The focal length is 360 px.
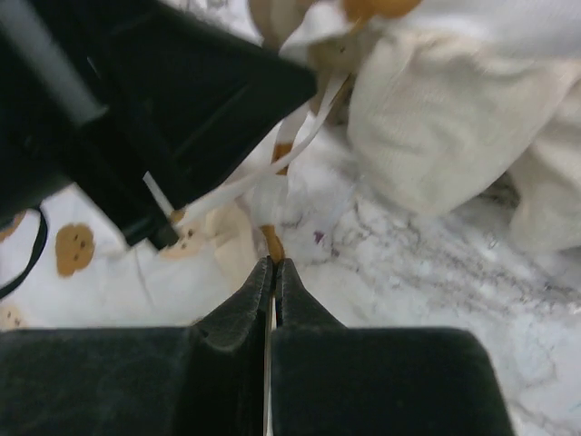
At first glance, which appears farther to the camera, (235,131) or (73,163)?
(235,131)

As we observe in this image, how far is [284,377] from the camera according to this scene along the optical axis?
0.03 metres

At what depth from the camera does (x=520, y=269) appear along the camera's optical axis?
0.23 m

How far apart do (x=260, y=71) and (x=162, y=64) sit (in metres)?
0.04

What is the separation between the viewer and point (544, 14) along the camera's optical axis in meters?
0.10

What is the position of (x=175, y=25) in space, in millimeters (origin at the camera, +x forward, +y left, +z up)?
(104, 35, 57)

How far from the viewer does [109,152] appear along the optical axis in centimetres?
10.0

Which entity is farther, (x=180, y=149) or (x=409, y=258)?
(x=409, y=258)

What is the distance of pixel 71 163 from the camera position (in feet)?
0.30

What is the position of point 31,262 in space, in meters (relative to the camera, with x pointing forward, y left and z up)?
(0.258, 0.192, -0.030)

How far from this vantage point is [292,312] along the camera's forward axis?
8.8 centimetres

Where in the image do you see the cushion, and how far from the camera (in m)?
[436,136], 0.150 m

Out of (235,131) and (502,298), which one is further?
(502,298)

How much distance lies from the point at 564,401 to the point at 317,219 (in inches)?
7.52

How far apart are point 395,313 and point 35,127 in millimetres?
225

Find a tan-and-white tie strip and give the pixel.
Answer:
(273, 238)

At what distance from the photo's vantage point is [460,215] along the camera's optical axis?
23.7 centimetres

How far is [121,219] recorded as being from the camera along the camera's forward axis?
107mm

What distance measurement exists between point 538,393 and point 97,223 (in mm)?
309
